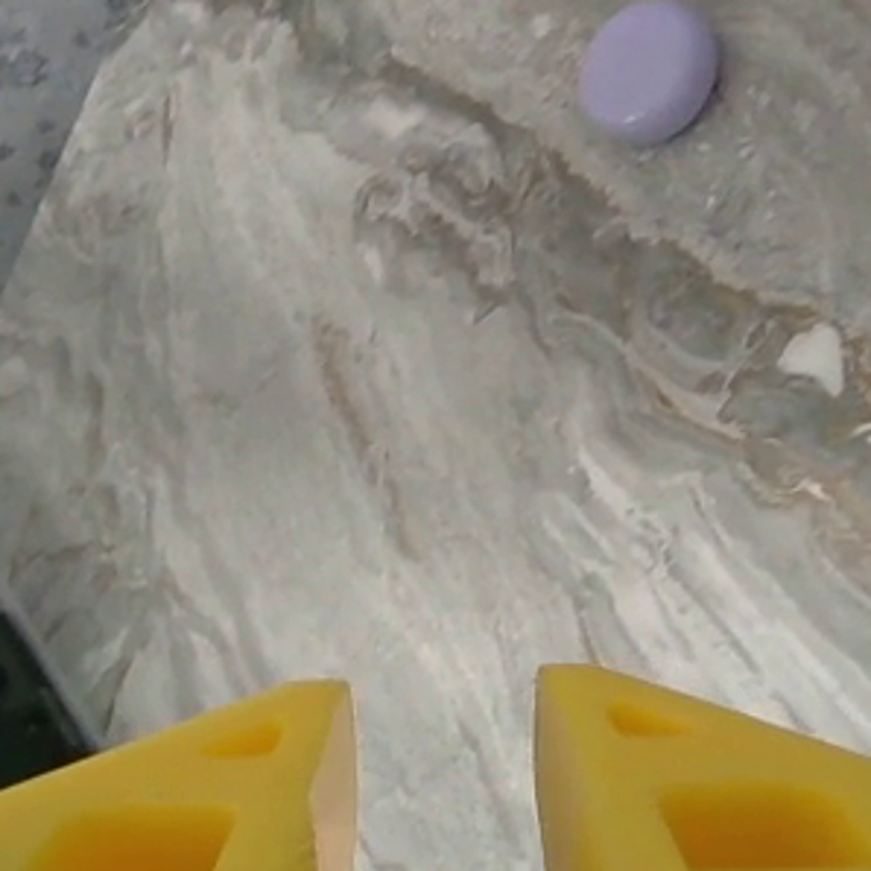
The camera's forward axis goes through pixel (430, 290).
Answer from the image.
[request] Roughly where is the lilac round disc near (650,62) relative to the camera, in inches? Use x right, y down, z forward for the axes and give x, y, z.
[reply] [2.8, -2.9, 14.6]
